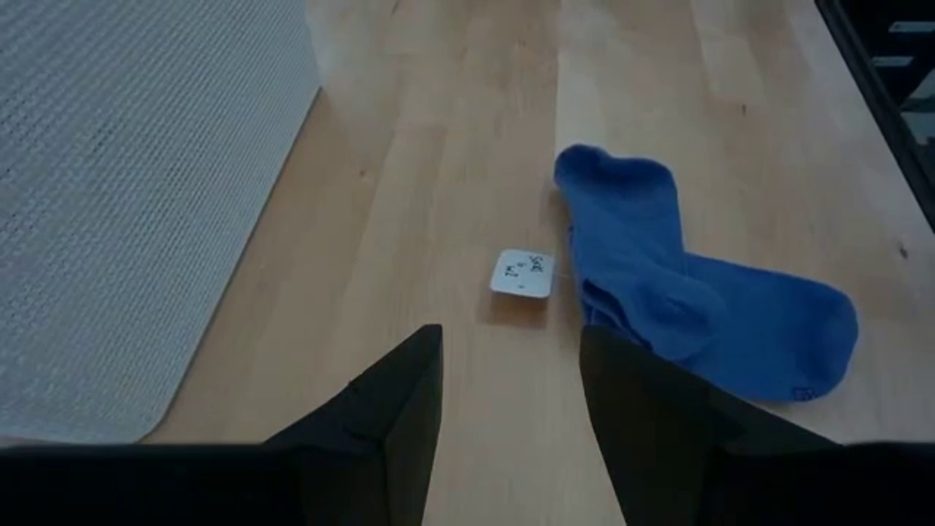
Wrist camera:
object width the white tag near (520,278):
3.5 centimeters
